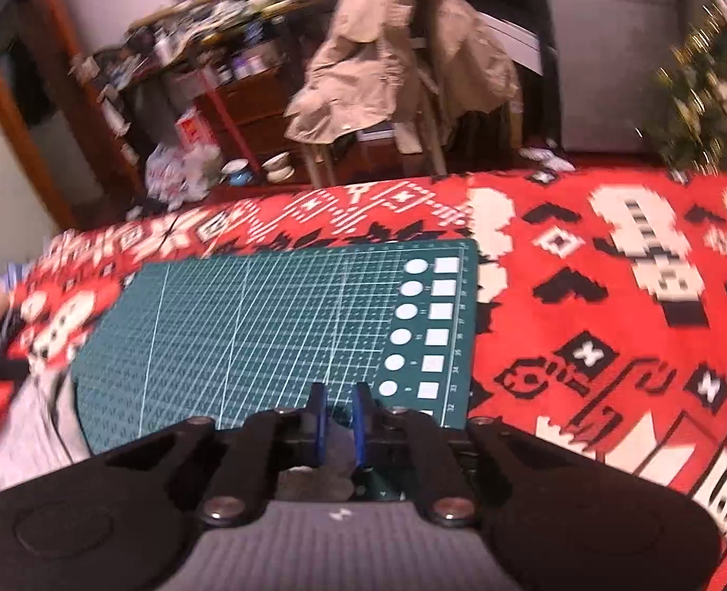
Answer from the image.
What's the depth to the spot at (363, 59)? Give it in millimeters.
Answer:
848
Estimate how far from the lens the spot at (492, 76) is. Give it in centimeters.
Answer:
87.0
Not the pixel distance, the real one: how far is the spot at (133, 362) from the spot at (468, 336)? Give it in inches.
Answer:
8.5
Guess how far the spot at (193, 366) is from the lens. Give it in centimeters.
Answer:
21.7
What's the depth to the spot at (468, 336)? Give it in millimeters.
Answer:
187
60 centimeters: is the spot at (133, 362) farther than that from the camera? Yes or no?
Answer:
No.
